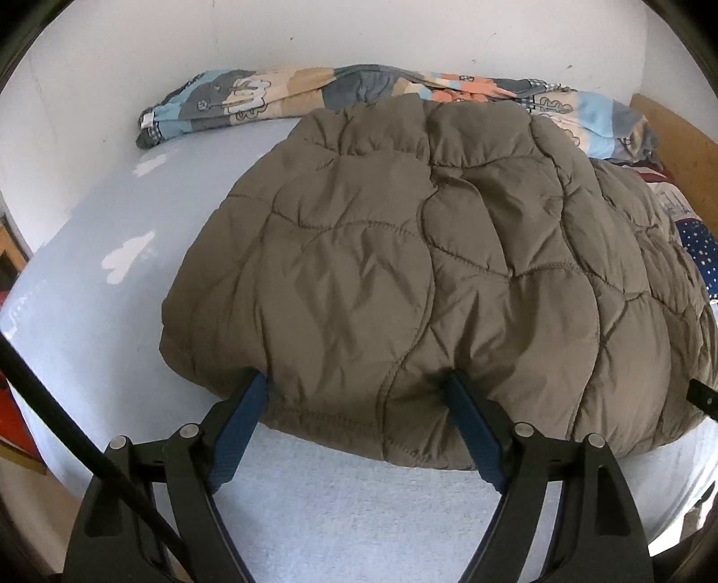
| closer to viewer the spot at (150,267) vs the spot at (499,298) | The spot at (499,298) |
| the spot at (516,429) depth from viewpoint | 6.7 cm |
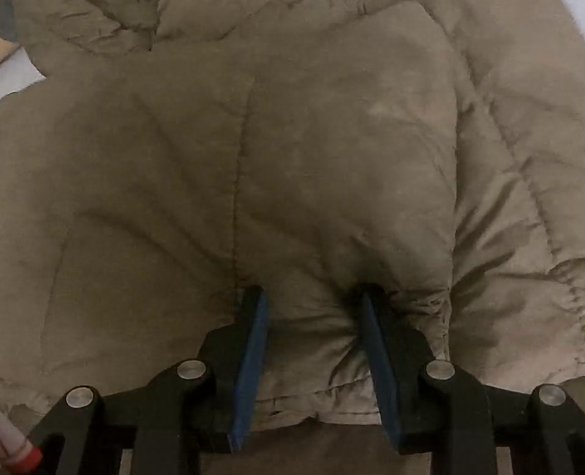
| closer to viewer the spot at (457,330) vs the spot at (85,32) | The spot at (457,330) |
| the spot at (435,43) depth from viewpoint | 13.0 cm |
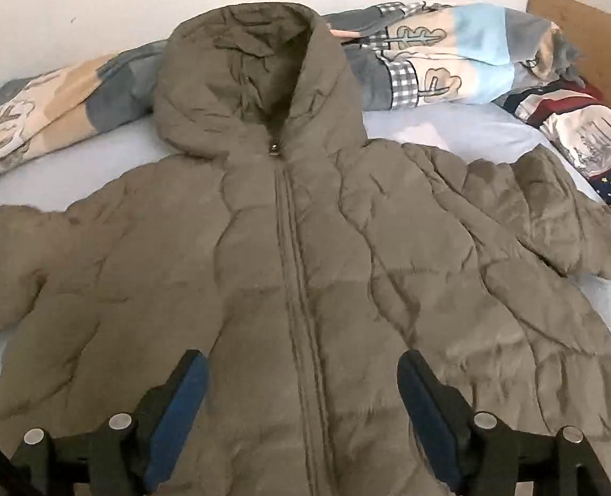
| closer to viewer the spot at (327,234) vs the spot at (339,363) | The spot at (339,363) |
| the spot at (187,271) depth from viewpoint | 23.4 cm |
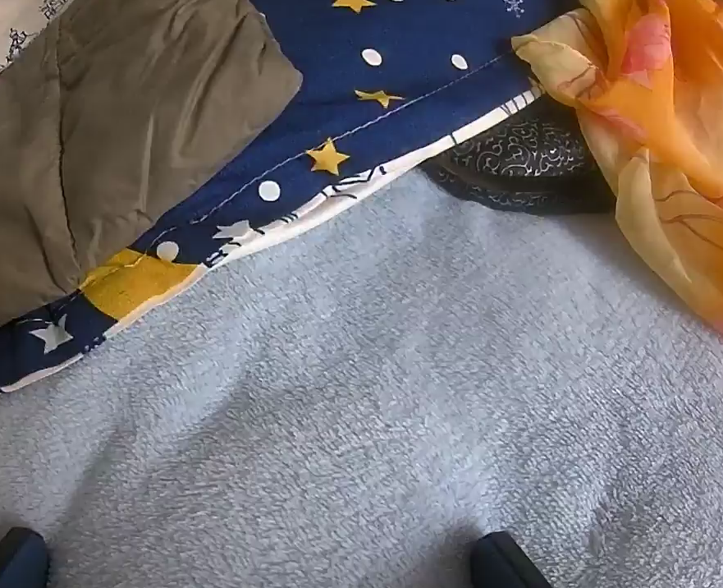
| closer to viewer the spot at (274,148) vs the spot at (602,204) | The spot at (274,148) |
| the spot at (123,272) depth from viewpoint | 13.7 cm |
